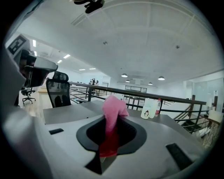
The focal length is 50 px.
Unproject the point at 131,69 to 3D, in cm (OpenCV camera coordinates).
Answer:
(187.9, -188.7, 498.1)

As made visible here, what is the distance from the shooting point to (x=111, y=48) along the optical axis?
2.796m

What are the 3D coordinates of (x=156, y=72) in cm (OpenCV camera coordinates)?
(430.2, -156.0, 416.9)

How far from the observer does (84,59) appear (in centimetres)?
234.9

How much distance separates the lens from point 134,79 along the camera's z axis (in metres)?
6.368

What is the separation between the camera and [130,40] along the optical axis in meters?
2.049

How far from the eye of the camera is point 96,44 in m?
2.433

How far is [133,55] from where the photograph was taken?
3.078m

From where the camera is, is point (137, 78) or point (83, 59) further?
point (137, 78)

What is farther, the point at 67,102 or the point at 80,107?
the point at 67,102

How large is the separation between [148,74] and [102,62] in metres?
5.060

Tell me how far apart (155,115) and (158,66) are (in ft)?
15.283

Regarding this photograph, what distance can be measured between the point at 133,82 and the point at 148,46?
15.865ft

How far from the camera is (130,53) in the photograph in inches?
117.08

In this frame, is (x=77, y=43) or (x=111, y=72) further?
(x=111, y=72)

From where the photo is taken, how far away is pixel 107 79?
234.49 inches

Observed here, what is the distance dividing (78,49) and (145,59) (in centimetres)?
407.8

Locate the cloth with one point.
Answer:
(113, 115)
